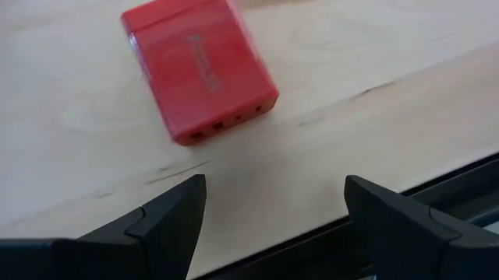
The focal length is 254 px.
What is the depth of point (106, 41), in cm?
12.5
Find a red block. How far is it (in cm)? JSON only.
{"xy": [198, 70], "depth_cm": 9.7}
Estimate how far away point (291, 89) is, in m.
0.13
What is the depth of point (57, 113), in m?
0.12
